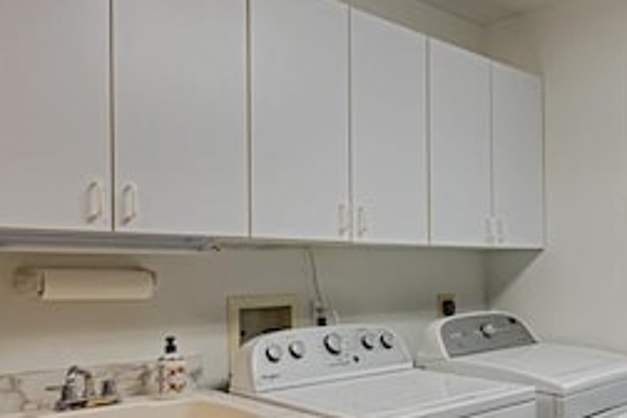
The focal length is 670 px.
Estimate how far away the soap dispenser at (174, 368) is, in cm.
202.5
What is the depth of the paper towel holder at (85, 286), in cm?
182.6
